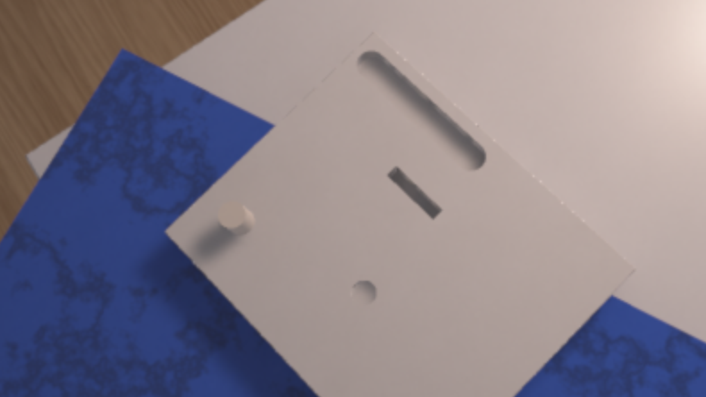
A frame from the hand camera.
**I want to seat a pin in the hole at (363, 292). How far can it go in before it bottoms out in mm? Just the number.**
4

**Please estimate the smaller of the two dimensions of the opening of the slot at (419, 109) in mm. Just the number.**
18

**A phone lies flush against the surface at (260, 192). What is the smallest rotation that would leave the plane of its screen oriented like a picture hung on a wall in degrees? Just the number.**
90

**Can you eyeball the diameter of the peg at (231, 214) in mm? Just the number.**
16

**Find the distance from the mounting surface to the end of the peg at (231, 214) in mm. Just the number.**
20

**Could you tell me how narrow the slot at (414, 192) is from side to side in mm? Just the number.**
8

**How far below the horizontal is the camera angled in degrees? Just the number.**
74

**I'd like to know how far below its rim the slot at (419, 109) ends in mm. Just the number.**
9

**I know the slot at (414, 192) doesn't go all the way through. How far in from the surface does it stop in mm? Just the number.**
11

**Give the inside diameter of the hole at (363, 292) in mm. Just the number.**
15

